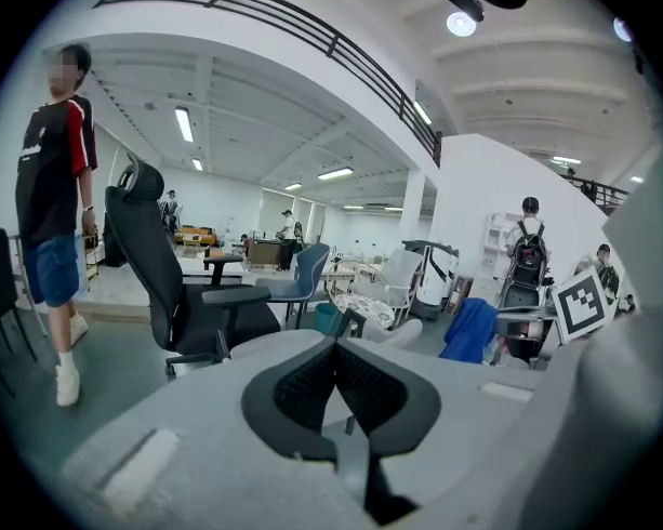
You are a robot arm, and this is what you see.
Measured point to point, the surface at (450,350) and the surface at (228,241) are 6.08 m apart.
The surface at (325,134) and the surface at (228,241) differ in depth, and the closer of them is the surface at (325,134).
The distance between the lens and the surface at (381,236) is 5.92 m.
The direct distance between the surface at (381,236) and the surface at (236,133) works out to 5.34 m.
From where the picture was taken, the surface at (236,133) is about 2.40 m away.
From the lens, the surface at (334,164) is about 3.54 m away.
